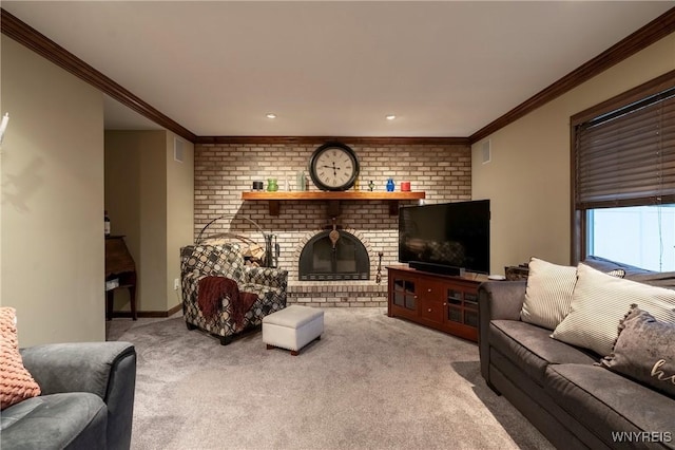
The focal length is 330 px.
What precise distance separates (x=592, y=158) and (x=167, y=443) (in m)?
3.45

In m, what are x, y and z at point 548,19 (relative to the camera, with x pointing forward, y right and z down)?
(1.96, 1.25, -1.21)

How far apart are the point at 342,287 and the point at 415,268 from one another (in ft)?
3.37

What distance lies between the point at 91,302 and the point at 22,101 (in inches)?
60.2

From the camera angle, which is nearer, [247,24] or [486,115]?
[247,24]

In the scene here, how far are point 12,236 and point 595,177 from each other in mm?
4061

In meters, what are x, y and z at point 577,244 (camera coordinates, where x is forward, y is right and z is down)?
(2.75, 1.99, 0.16)

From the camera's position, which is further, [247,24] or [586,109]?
[586,109]

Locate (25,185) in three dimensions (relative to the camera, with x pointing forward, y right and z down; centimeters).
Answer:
(212, -199, -25)

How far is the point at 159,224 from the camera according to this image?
3957 millimetres

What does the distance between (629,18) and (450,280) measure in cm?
233

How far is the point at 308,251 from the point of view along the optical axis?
472cm

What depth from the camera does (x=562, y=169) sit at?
2.92m

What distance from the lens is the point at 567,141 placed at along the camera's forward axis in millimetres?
2854

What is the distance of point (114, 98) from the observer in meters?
2.97

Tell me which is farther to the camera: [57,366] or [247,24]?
[247,24]

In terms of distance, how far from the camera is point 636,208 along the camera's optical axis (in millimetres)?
2324

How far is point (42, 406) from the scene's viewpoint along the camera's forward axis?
1.21m

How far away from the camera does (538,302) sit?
210 cm

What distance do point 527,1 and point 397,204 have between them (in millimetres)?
3109

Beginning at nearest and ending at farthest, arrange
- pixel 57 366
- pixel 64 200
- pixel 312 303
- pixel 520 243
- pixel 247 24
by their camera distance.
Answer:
pixel 57 366 < pixel 247 24 < pixel 64 200 < pixel 520 243 < pixel 312 303

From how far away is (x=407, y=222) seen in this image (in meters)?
4.11

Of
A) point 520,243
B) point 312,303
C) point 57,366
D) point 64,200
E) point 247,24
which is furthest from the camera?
point 312,303
